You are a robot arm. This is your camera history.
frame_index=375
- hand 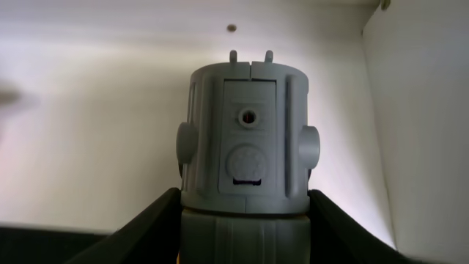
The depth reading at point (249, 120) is 3.1 inches.
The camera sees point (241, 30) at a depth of 7.7 inches.
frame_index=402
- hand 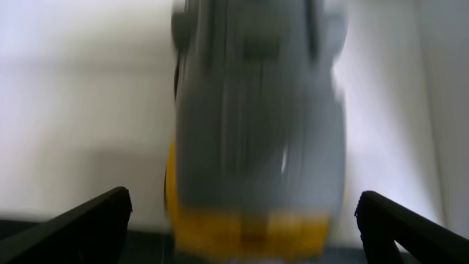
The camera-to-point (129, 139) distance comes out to 4.8 inches.
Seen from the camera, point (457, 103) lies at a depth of 4.6 inches.
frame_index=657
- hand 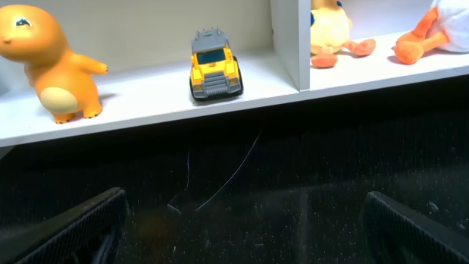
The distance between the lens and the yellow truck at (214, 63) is 11.3 inches.
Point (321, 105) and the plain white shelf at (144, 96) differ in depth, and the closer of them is the plain white shelf at (144, 96).
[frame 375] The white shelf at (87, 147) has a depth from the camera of 6.1 inches.
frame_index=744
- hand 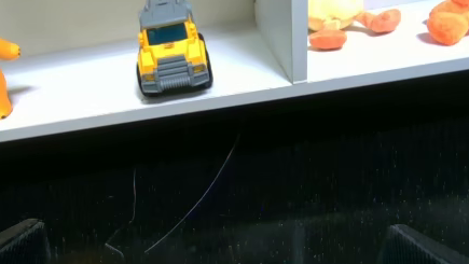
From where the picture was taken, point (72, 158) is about 16.0 inches away.
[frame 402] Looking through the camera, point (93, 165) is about 4.6 inches away.
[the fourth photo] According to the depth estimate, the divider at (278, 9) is 12.6 inches from the camera.
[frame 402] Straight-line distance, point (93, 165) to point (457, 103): 7.2 inches.
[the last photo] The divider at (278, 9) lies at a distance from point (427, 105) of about 9.1 inches.
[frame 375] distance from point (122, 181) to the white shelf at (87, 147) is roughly 1.4 inches
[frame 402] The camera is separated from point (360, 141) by 4.7 inches.
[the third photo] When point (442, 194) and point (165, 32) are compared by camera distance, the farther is point (165, 32).
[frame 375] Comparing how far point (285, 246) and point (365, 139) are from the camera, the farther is point (365, 139).
